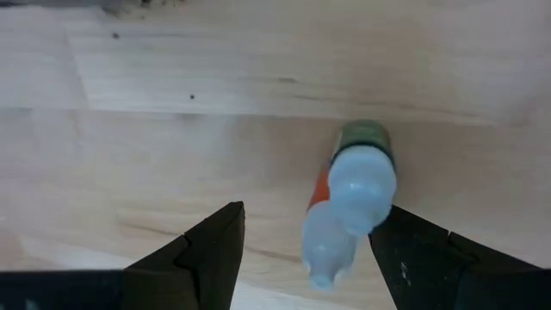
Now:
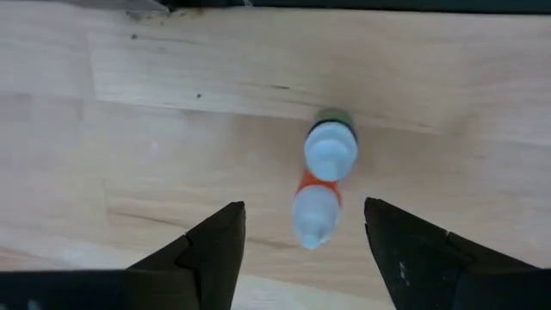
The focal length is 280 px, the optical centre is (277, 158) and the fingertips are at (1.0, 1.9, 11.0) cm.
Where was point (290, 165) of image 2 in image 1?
[306, 173]
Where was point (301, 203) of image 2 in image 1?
[312, 228]
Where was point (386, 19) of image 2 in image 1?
out of view
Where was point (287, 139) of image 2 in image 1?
[302, 142]
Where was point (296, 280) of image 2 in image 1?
[319, 297]
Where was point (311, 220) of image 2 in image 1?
[322, 254]
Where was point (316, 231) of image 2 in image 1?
[328, 269]
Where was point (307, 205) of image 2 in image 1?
[318, 234]
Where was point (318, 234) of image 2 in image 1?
[330, 274]
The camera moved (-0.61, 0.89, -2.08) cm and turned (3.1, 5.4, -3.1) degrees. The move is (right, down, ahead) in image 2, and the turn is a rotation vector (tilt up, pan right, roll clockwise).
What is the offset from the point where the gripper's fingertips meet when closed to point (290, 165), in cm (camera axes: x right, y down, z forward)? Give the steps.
In image 1: (306, 173)
Lens distortion: small
Without the rotation = (306, 173) rotated by (-3.1, -5.4, 3.1) degrees = (278, 189)
Shift in y = 189 − 165 = 24 px
Pixels from centre = 189 − 158 = 31 px
Depth = (focal length × move down − pixels from centre × move ahead) ÷ shift = (280 × 0.89 − 31 × (-2.08)) ÷ 24 = (249.2 − (-64.48)) ÷ 24 = 313.68 ÷ 24 = 13.1 cm
Right of the camera = (x − centre x) × depth ÷ focal length = (290 − 277) × 13.1 ÷ 280 = 0.6 cm
Down from the camera = (y − centre y) × depth ÷ focal length = (165 − 158) × 13.1 ÷ 280 = 0.3 cm
Offset = (right, down, depth) − fingertips = (0.6, 0.3, 13.1) − (1.0, 1.9, 11.0) = (-0.4, -1.6, 2.1) cm
If I closed now, would that point be between the fingertips? no
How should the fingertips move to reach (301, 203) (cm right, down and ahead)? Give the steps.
In image 1: (312, 228)
Lens distortion: small
Without the rotation = (312, 228) rotated by (-3.1, -5.4, 3.1) degrees = (281, 245)
Shift in y = 245 − 203 = 42 px
Pixels from centre = 245 − 158 = 87 px
Depth = (focal length × move down − pixels from centre × move ahead) ÷ shift = (280 × 0.89 − 87 × (-2.08)) ÷ 42 = (249.2 − (-180.96)) ÷ 42 = 430.16 ÷ 42 = 10.2 cm
Right of the camera = (x − centre x) × depth ÷ focal length = (301 − 277) × 10.2 ÷ 280 = 0.9 cm
Down from the camera = (y − centre y) × depth ÷ focal length = (203 − 158) × 10.2 ÷ 280 = 1.6 cm
Offset = (right, down, depth) − fingertips = (0.9, 1.6, 10.2) − (1.0, 1.9, 11.0) = (-0.1, -0.3, -0.8) cm
If I closed now, would that point be between the fingertips? yes
